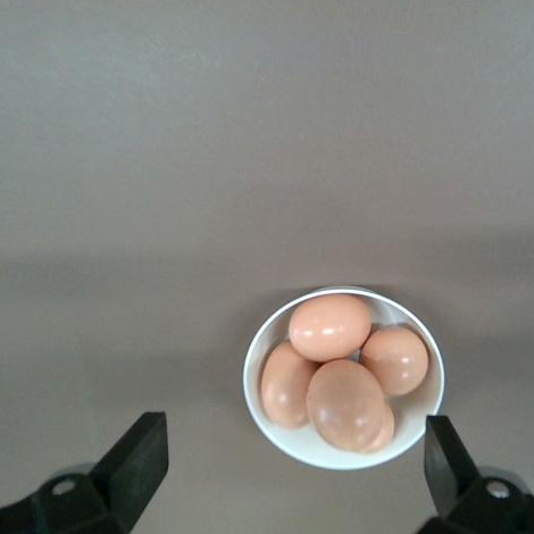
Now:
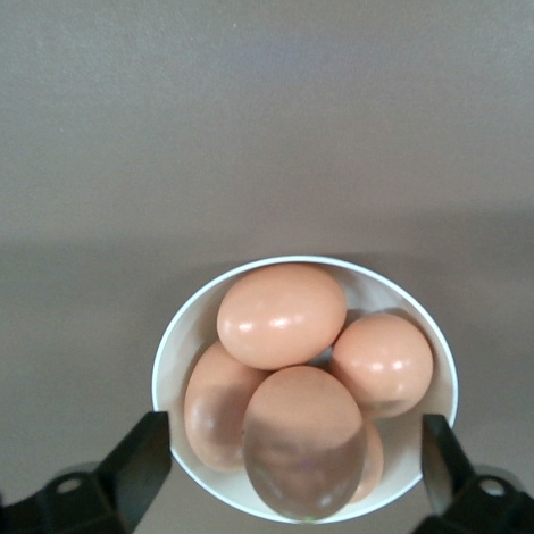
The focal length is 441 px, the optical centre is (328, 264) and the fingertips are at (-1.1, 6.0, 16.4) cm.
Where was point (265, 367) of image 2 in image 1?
[319, 360]
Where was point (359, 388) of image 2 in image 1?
[379, 374]
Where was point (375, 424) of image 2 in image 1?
[389, 401]
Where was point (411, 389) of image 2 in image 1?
[414, 376]
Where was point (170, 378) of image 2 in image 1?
[254, 366]
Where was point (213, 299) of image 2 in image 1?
[282, 315]
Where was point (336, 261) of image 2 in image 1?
[365, 292]
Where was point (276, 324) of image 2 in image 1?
[326, 333]
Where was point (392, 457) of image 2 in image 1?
[400, 424]
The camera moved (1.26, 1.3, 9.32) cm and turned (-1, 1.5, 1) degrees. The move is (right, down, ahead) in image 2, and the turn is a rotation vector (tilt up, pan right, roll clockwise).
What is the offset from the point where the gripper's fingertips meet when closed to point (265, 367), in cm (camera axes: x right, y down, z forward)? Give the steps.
Same point in image 1: (319, 360)
Lens distortion: small
Without the rotation = (319, 360) rotated by (1, -1.5, -1) degrees = (309, 352)
Disparity in x = 309 - 265 = 44 px
Pixels from centre = 309 - 328 = -19 px
Depth = (focal length * move right - pixels from centre * move ahead) / disparity = (441 * 1.26 - (-19) * 9.32) / 44 = (555.66 - (-177.08)) / 44 = 732.74 / 44 = 16.7 cm
Right of the camera = (x - centre x) * depth / focal length = (265 - 328) * 16.7 / 441 = -2.4 cm
Down from the camera = (y - centre y) * depth / focal length = (367 - 264) * 16.7 / 441 = 3.9 cm
From the fingertips = (right, down, depth) - fingertips = (-2.4, 3.9, 16.7) - (-1.1, 6.0, 16.4) = (-1.3, -2.1, 0.3) cm
Between the fingers? no
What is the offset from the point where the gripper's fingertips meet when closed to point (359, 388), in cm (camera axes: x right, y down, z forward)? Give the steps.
Same point in image 1: (379, 374)
Lens distortion: small
Without the rotation = (379, 374) rotated by (1, -1.5, -1) degrees = (369, 365)
Disparity in y = 365 - 388 = -23 px
Pixels from centre = 365 - 264 = 101 px
Depth = (focal length * move down - pixels from centre * move ahead) / disparity = (441 * 1.3 - 101 * 9.32) / (-23) = (573.3 - 941.32) / (-23) = -368.02 / (-23) = 16.0 cm
Right of the camera = (x - centre x) * depth / focal length = (359 - 328) * 16.0 / 441 = 1.1 cm
Down from the camera = (y - centre y) * depth / focal length = (388 - 264) * 16.0 / 441 = 4.5 cm
From the fingertips = (right, down, depth) - fingertips = (1.1, 4.5, 16.0) - (-1.1, 6.0, 16.4) = (2.2, -1.5, -0.4) cm
Between the fingers? maybe
